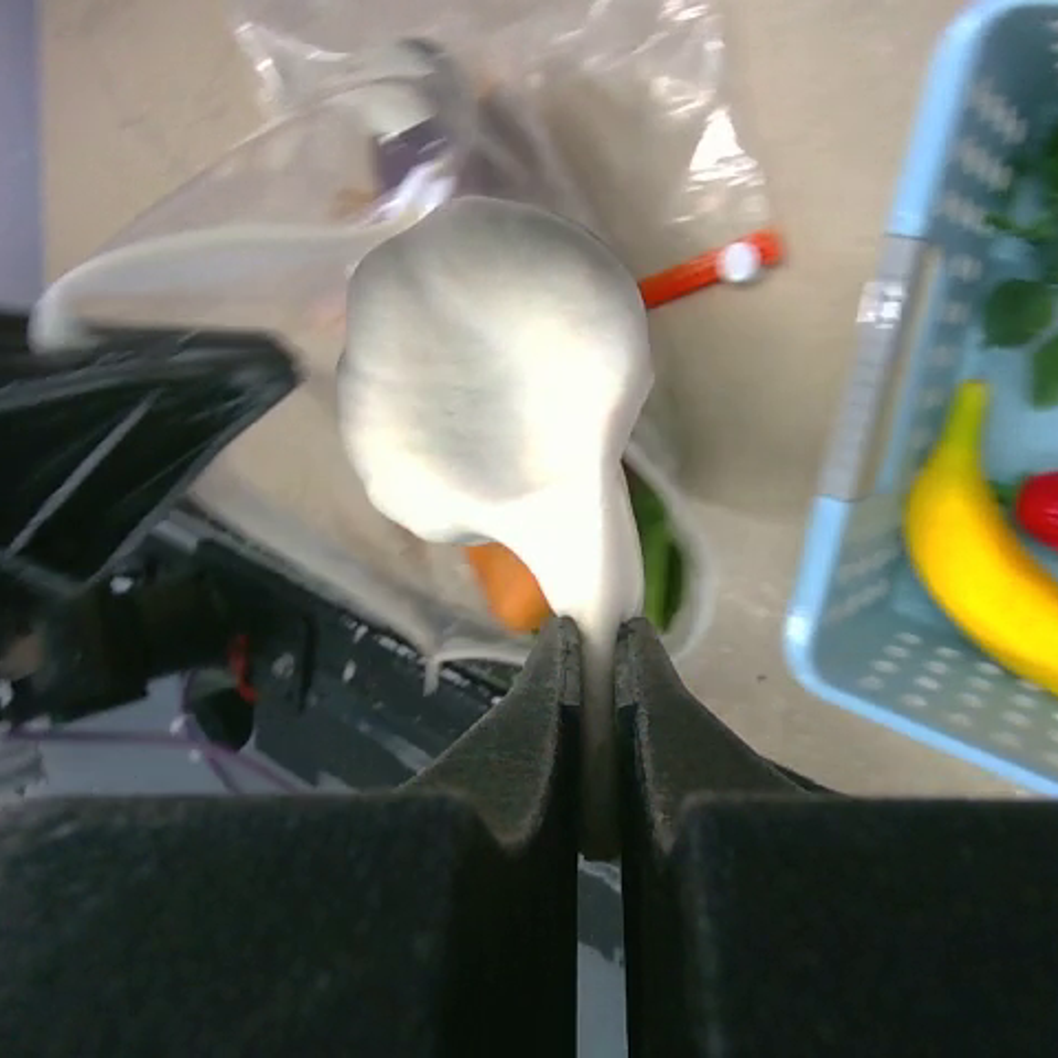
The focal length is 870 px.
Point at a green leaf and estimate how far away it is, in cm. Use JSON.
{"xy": [1021, 303], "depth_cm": 29.8}
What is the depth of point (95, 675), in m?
0.487
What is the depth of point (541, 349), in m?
0.140
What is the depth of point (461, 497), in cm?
14.8
